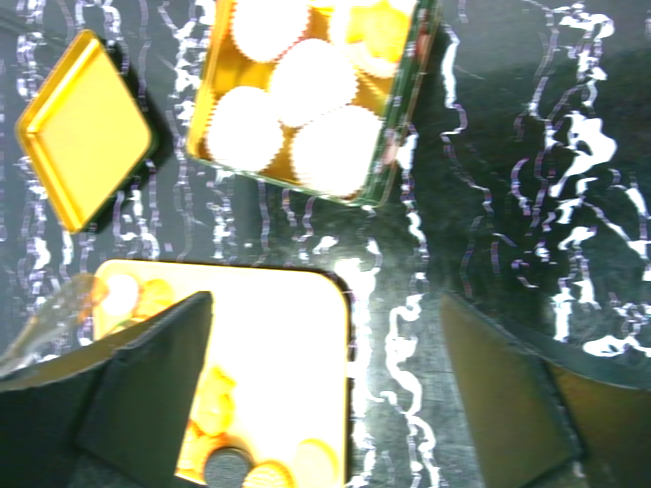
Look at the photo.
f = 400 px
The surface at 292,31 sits 33 cm from the camera.
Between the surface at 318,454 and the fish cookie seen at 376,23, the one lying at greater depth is the surface at 318,454.
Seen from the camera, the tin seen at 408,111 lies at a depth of 31 cm.
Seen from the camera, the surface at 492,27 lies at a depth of 29 cm.
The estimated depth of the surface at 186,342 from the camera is 12 cm.
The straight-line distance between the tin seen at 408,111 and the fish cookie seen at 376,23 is 7 cm.
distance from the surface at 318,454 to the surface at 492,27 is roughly 37 cm
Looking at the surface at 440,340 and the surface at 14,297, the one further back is the surface at 14,297.
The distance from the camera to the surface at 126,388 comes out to 9 cm.
